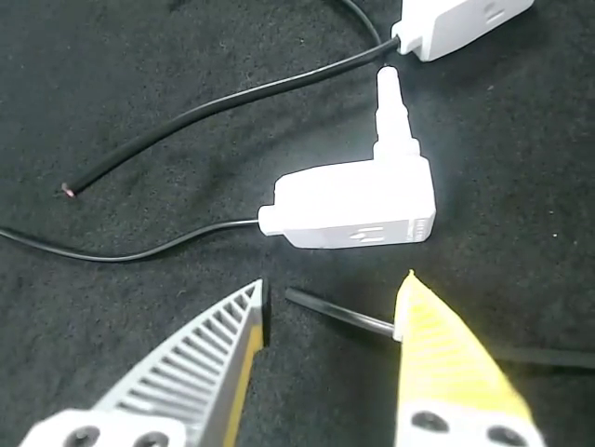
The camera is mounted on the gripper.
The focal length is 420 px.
farther-by point column 435, row 152 vs the white angled plug located at column 352, row 209:
27 mm.
point column 276, row 133 depth:
181 mm.
depth at point column 414, row 111:
168 mm.
point column 73, row 348 compared to point column 297, row 432, nearer:
Point column 297, row 432.
point column 414, row 111 / the white angled plug located at column 352, row 209 distance:
60 mm.
point column 149, row 381 range from camera:
86 mm.
3D dist point column 149, row 381 to point column 73, row 378:
108 mm.
depth at point column 73, row 378:
170 mm.
